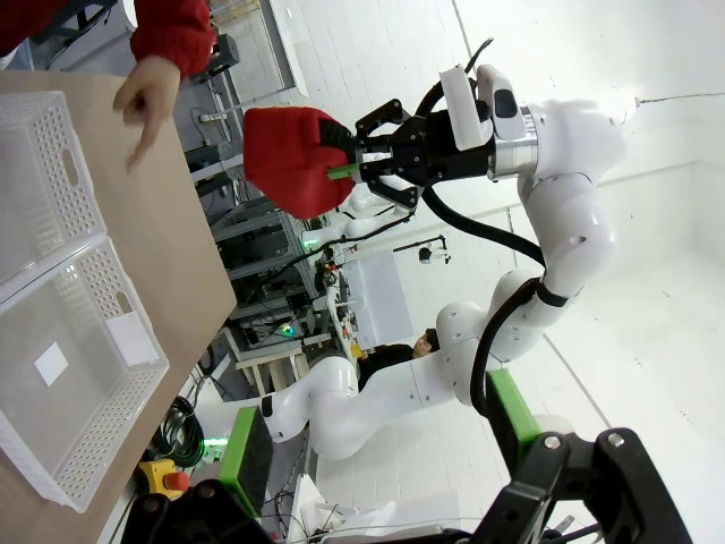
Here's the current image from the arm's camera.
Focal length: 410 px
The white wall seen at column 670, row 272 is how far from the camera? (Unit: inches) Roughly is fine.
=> 150 inches.
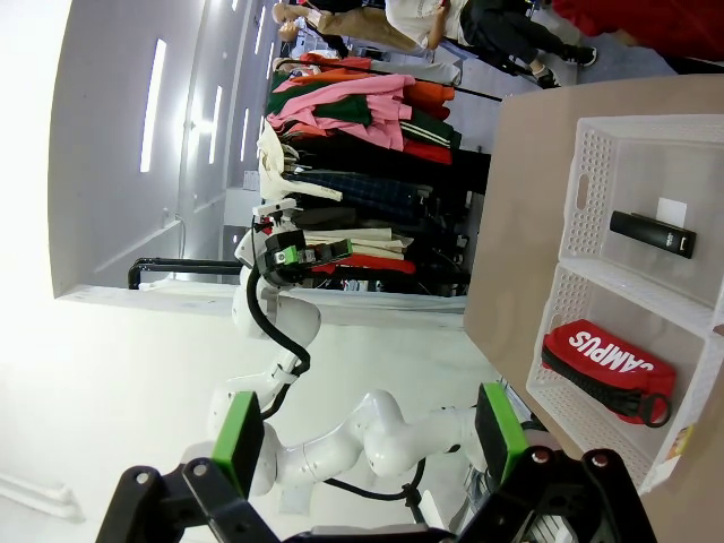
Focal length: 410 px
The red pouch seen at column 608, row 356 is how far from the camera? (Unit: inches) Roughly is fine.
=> 19 inches.
